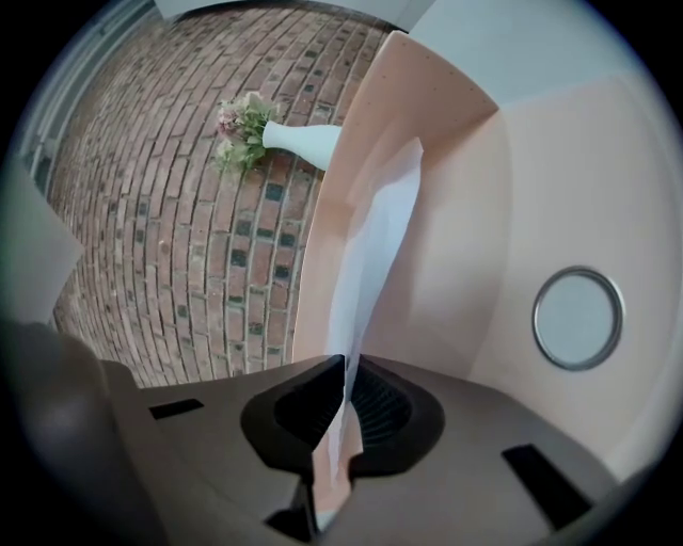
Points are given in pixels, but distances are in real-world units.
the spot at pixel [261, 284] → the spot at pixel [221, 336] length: 22.4 cm.
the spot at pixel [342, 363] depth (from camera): 10.1 cm.
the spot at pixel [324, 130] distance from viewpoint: 27.6 cm.
